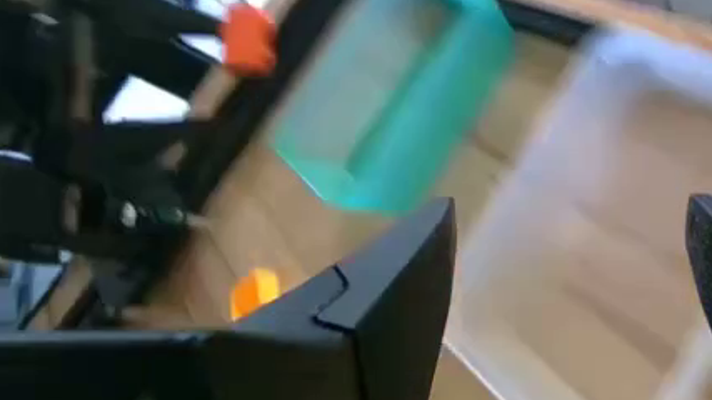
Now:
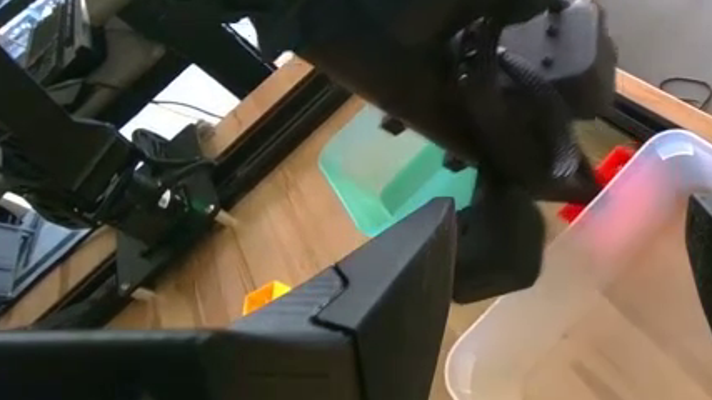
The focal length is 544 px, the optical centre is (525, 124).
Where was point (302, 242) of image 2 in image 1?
[278, 228]
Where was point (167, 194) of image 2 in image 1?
[131, 211]
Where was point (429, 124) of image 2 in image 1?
moved
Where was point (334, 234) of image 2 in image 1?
[308, 215]
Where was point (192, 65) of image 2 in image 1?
[131, 77]
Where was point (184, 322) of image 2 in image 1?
[180, 331]
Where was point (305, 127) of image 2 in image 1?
[256, 113]
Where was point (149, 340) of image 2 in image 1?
on the gripper
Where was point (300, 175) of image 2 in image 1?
[261, 164]
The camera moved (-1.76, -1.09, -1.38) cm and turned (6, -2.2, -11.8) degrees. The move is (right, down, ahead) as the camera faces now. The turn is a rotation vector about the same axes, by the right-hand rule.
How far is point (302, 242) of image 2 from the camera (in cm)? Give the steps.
Match in image 1: (278, 228)
Lens distortion: small
With the camera's turn undone = (278, 228) rotated by (-6, 2.2, 11.8) degrees = (276, 234)
Parallax in x = 276 - 302 = -26 px
Pixels from centre = 276 - 525 = -249 px
Depth = (focal length * move right - pixels from centre * move ahead) / parallax = (544 * (-1.76) - (-249) * (-1.38)) / (-26) = (-957.44 - 343.62) / (-26) = -1301.06 / (-26) = 50.0 cm
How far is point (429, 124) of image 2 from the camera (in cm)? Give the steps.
Match in image 1: it moved, so can't triangulate
Estimated depth ~ 21.4 cm
